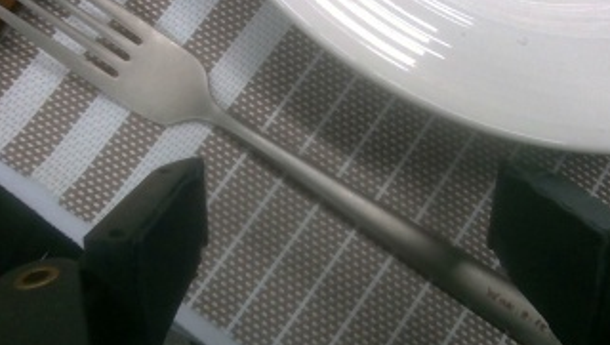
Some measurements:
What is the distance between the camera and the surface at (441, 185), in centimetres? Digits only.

11.8

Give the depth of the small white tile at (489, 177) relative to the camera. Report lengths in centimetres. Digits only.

not visible

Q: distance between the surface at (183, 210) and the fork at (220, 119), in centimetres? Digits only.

4.2

